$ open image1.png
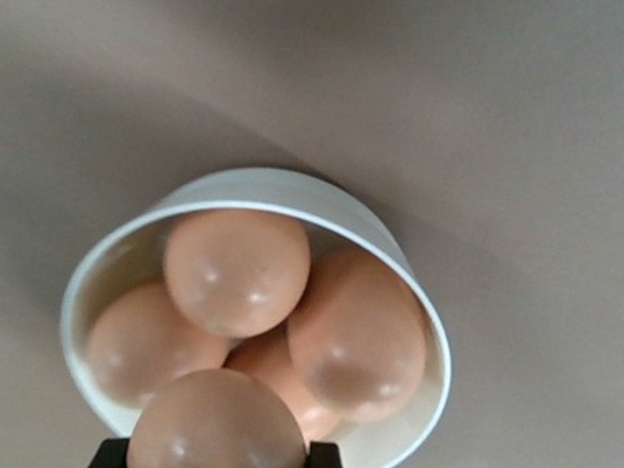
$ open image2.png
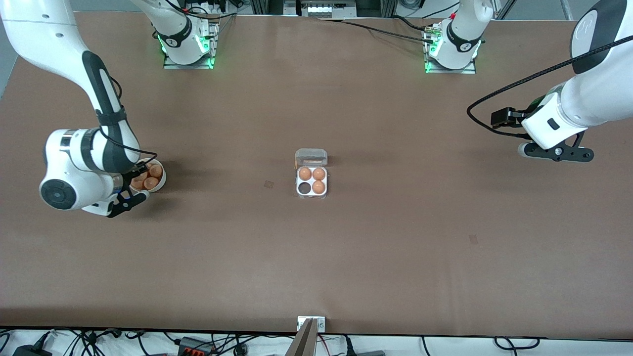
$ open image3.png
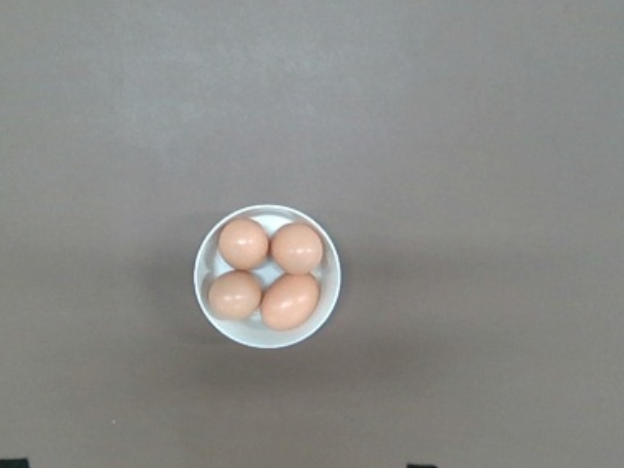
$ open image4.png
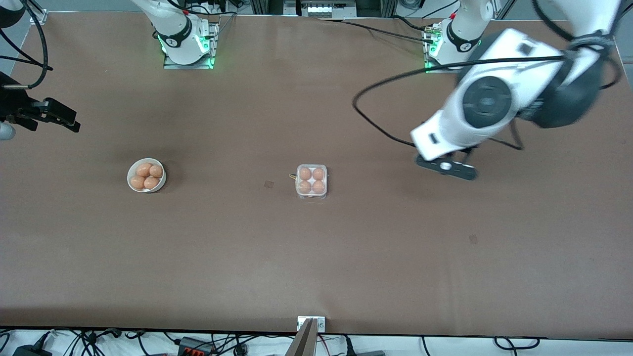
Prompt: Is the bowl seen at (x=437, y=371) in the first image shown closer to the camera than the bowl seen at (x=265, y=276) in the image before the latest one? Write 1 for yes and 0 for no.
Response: 1

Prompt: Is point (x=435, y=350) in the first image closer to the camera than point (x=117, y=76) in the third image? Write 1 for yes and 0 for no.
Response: 1

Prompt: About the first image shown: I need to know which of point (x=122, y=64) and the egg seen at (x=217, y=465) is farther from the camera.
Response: point (x=122, y=64)

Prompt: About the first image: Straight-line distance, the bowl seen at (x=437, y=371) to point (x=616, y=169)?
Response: 8.2 centimetres

